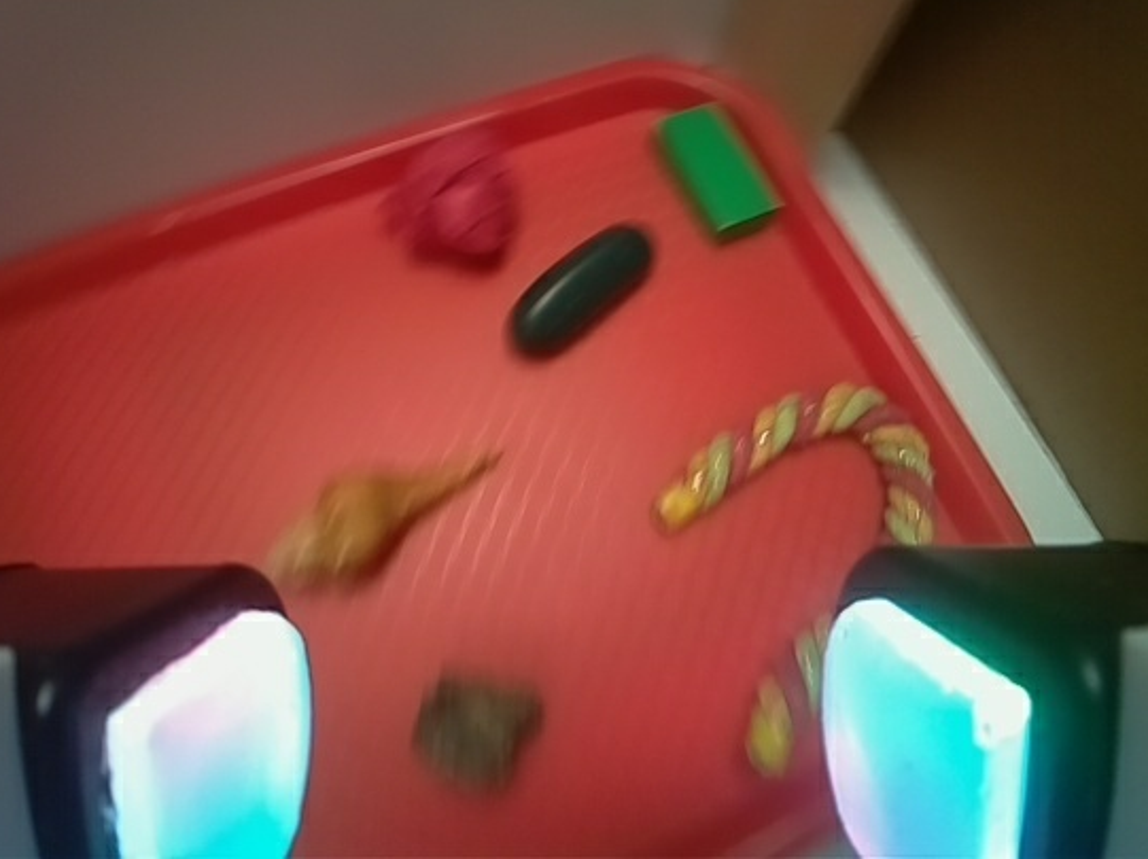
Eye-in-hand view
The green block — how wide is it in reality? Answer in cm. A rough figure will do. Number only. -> 3
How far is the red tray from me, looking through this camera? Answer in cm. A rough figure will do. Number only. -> 27
